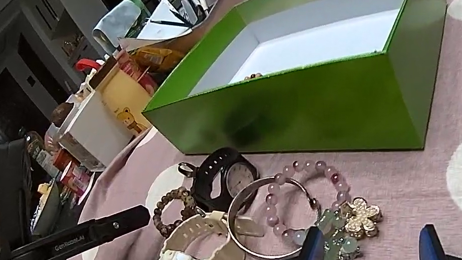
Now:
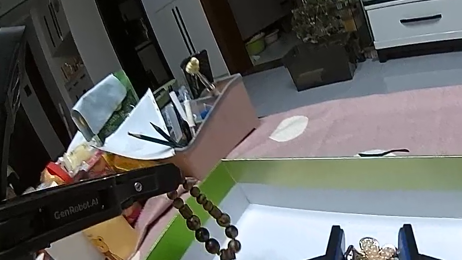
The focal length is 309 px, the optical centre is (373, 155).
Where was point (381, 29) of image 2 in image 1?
out of view
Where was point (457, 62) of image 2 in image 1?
out of view
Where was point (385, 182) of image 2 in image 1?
out of view
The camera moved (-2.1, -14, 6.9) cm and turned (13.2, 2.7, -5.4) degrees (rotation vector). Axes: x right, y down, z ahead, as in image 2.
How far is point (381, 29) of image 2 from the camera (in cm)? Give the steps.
In image 1: out of view, so can't triangulate
Estimated depth ~ 166.9 cm
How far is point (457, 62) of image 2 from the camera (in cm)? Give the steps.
In image 1: out of view, so can't triangulate
Estimated depth ~ 159.5 cm
